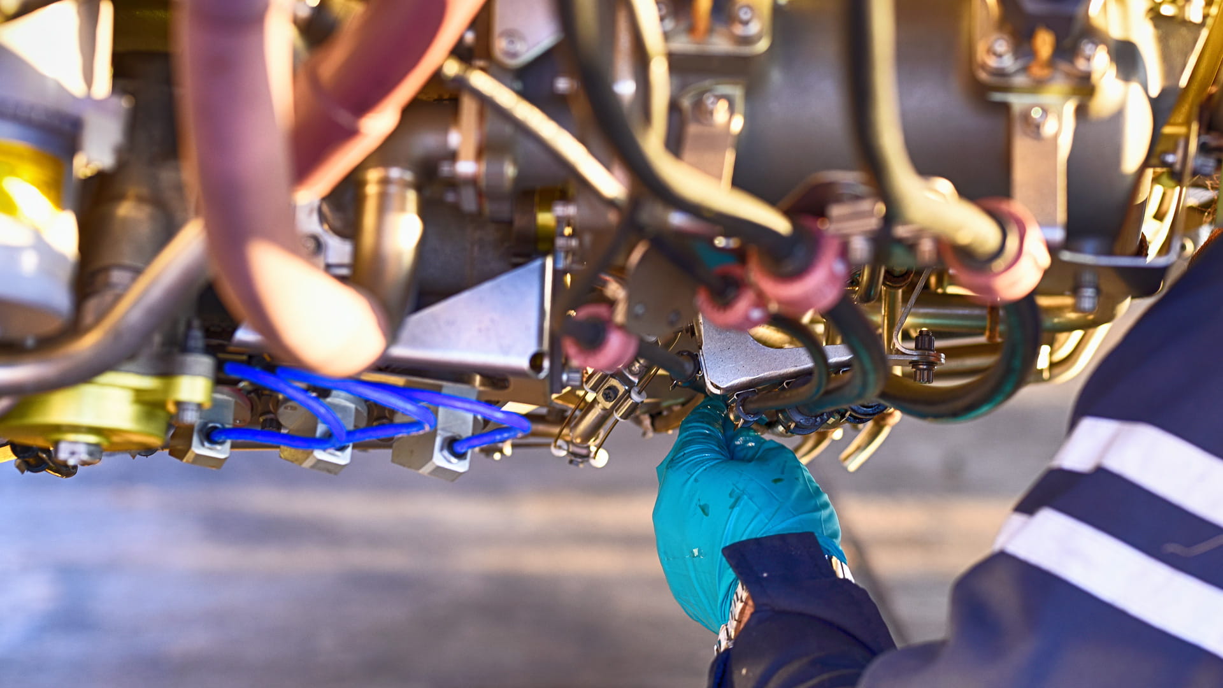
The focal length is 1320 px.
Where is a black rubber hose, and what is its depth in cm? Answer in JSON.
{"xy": [981, 385], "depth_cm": 73.9}
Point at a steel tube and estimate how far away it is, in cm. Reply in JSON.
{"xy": [388, 240], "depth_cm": 71.6}
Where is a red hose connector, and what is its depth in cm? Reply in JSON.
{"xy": [1011, 272], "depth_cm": 65.0}
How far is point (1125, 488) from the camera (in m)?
0.718
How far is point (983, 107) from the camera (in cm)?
70.9
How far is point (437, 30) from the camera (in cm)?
60.3
